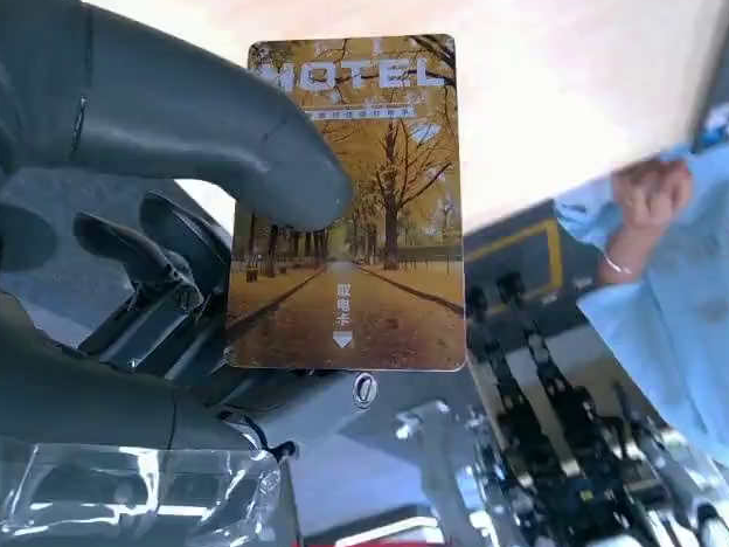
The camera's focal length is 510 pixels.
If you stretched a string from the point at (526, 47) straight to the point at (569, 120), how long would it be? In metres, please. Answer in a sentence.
Measured in 3D, the distance from the point at (526, 47) to the point at (569, 120) is 0.097 m.
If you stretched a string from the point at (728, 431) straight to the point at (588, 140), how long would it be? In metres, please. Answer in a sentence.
Measured in 3D, the distance from the point at (728, 431) to the point at (588, 140) is 0.461 m.
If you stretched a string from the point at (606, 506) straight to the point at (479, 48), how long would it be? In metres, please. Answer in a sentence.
Measured in 3D, the distance from the point at (606, 506) to the point at (479, 48) is 1.941 m.
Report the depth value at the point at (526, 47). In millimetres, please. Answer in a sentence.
The distance between the lens and the point at (526, 47) is 369 mm.
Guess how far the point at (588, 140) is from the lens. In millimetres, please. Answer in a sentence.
Looking through the camera, the point at (588, 140) is about 466 mm away.
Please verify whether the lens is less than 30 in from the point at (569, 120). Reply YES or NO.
YES
